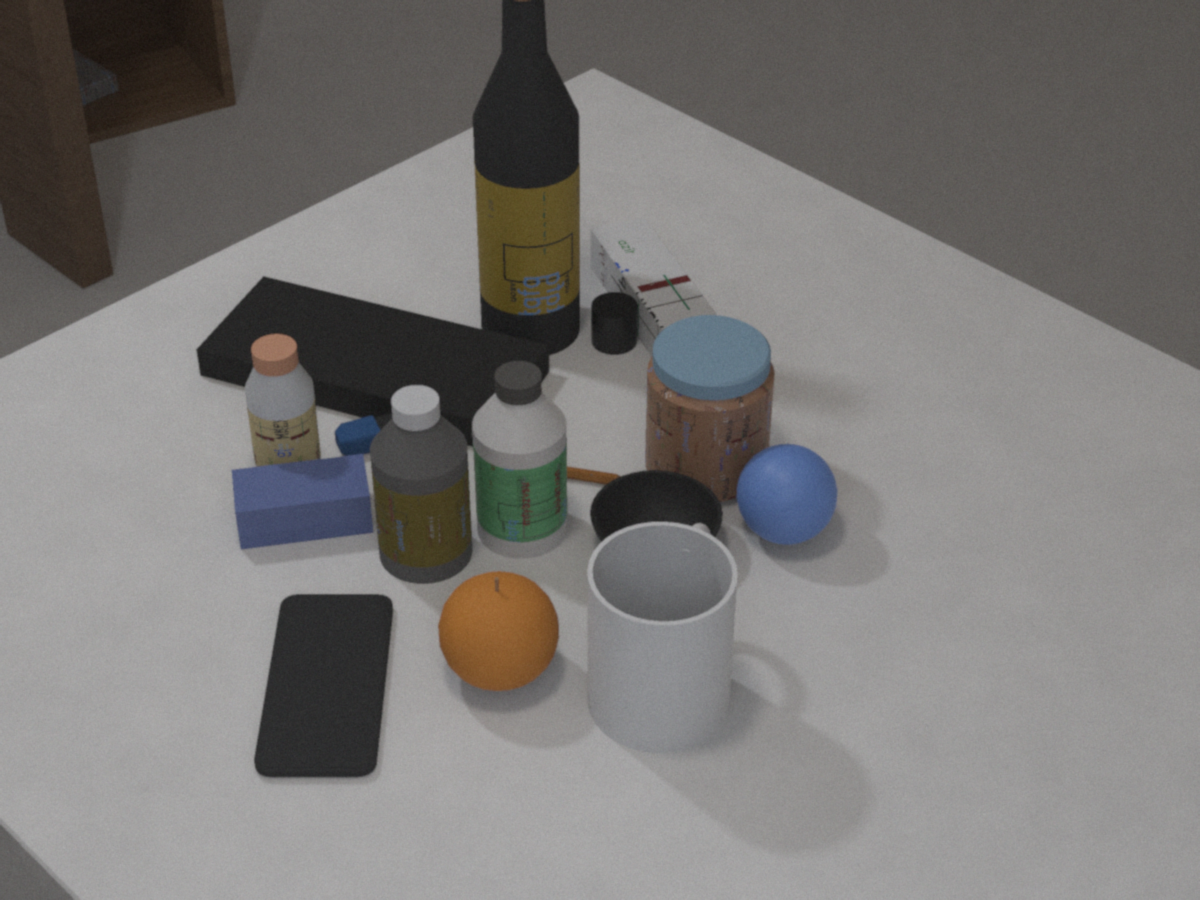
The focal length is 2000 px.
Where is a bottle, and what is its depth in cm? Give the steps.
Position in the image: (281, 404)
Edges: (272, 334), (287, 462)
Size in pixels = √((287 − 272)² + (462 − 334)²) = 129 px
True size ≈ 9.0 cm
Depth = focal length × true size ÷ size in pixels = 2000 × 9.0 ÷ 129 = 139.5 cm
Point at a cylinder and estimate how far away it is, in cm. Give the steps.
Position in the image: (614, 323)
Edges: (614, 292), (614, 354)
Size in pixels = 354 − 292 = 62 px
True size ≈ 4.7 cm
Depth = focal length × true size ÷ size in pixels = 2000 × 4.7 ÷ 62 = 151.6 cm
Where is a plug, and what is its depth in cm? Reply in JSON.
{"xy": [359, 434], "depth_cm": 141.4}
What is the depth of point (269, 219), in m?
2.899
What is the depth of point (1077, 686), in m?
1.253
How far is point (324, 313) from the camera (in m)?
1.510
